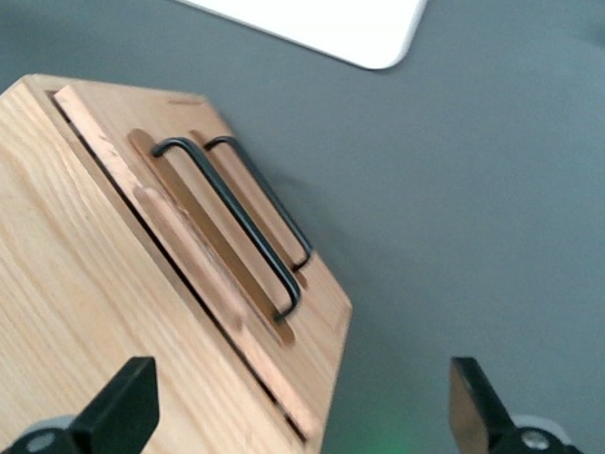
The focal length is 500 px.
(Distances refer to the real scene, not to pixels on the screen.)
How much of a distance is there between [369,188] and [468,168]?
5.01 inches

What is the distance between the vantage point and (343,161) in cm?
63.7

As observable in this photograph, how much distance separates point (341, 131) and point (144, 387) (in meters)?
0.522

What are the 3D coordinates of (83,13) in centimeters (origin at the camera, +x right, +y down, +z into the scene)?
(-29.1, -28.4, 65.8)

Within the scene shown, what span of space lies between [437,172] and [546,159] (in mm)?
132

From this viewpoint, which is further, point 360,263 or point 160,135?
point 360,263

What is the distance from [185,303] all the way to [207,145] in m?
0.227

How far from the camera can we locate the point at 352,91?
2.017 feet

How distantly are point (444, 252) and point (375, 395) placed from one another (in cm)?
22.6

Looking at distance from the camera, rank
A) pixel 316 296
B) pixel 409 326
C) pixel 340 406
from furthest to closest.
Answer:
pixel 340 406
pixel 409 326
pixel 316 296

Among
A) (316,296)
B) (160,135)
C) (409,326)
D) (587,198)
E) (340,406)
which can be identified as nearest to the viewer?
(160,135)

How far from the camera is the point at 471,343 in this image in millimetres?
663

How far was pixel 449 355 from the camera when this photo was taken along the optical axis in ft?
2.204

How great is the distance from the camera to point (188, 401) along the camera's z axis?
34.1 centimetres

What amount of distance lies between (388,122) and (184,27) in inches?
11.44

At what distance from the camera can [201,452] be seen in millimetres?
348

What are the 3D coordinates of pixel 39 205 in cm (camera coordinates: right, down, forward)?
(-16.9, -1.5, 32.8)

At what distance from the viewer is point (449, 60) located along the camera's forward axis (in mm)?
586

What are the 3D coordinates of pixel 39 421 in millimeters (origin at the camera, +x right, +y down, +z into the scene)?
(-184, 136, 366)

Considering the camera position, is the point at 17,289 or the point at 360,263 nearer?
the point at 17,289

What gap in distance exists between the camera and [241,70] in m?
0.635

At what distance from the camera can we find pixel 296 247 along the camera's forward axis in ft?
1.855

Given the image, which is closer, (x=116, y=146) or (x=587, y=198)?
(x=116, y=146)
